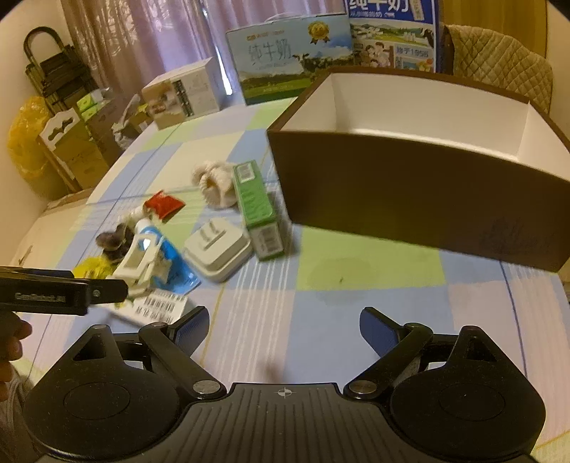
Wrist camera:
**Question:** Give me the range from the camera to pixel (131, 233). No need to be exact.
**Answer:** Pixel (131, 233) sits about 34 cm away.

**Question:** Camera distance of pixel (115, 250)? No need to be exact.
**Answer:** Somewhere near 31 cm.

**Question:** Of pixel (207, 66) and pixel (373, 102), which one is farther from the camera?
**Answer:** Looks like pixel (207, 66).

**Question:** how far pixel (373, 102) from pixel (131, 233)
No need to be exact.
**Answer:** Roughly 43 cm.

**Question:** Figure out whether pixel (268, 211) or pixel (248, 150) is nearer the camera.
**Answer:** Pixel (268, 211), I think.

